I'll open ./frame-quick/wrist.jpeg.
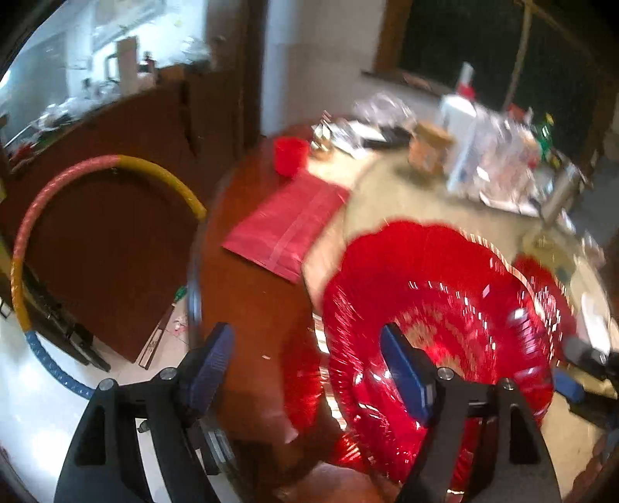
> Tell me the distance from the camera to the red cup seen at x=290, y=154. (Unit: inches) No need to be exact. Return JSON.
{"estimate_in": 13}
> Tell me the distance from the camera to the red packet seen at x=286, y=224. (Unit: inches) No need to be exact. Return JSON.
{"estimate_in": 10}
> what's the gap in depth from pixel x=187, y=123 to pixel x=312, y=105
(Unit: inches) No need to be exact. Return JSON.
{"estimate_in": 23}
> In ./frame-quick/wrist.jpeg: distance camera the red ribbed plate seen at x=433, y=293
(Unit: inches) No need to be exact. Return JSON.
{"estimate_in": 7}
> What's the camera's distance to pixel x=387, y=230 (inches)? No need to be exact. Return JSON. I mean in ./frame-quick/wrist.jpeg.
{"estimate_in": 7}
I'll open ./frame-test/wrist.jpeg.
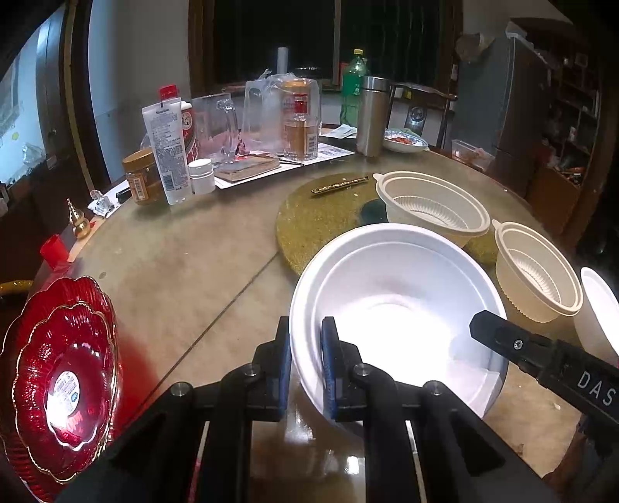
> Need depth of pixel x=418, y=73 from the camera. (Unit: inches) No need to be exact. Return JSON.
{"estimate_in": 51}
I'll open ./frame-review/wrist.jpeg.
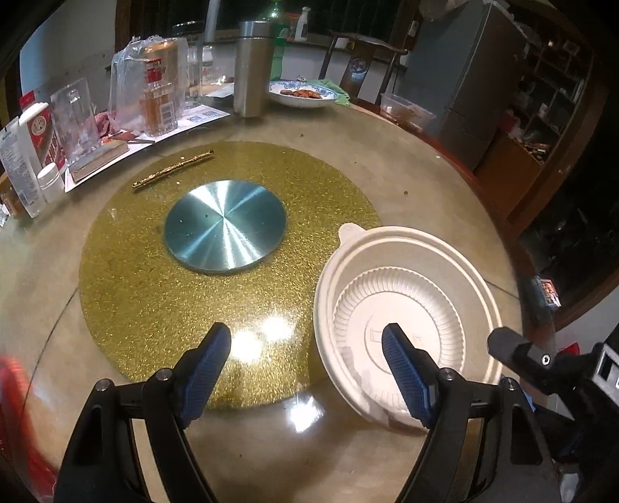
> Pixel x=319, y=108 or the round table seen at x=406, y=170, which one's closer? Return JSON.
{"estimate": "round table seen at x=406, y=170"}
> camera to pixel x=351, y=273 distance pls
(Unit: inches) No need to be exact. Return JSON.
{"estimate_in": 6}
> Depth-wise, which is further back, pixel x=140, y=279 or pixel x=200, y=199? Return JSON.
{"estimate": "pixel x=200, y=199"}
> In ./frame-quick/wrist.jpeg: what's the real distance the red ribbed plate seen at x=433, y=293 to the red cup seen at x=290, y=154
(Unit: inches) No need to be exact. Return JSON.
{"estimate_in": 11}
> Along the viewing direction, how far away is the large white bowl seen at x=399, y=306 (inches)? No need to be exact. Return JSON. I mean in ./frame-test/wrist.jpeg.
{"estimate_in": 6}
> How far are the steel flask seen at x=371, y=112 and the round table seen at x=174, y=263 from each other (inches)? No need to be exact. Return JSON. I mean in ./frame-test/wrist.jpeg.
{"estimate_in": 19}
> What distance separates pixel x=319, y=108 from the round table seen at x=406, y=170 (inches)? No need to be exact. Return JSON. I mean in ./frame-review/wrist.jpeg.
{"estimate_in": 11}
